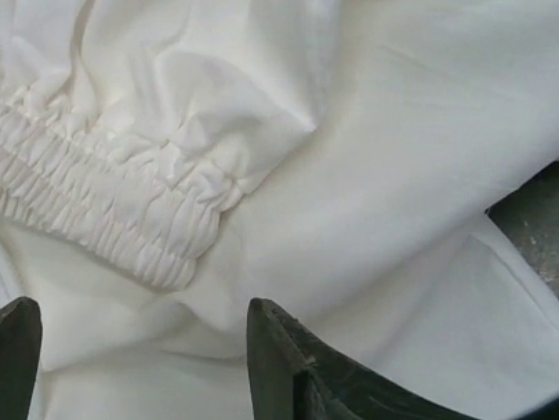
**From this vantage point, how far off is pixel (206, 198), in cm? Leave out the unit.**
18.2

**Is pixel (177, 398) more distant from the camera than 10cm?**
yes

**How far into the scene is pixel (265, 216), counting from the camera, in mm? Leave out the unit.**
179

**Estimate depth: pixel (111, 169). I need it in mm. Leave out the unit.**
190

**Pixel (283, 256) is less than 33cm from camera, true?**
yes

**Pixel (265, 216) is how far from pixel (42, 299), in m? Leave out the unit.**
0.095

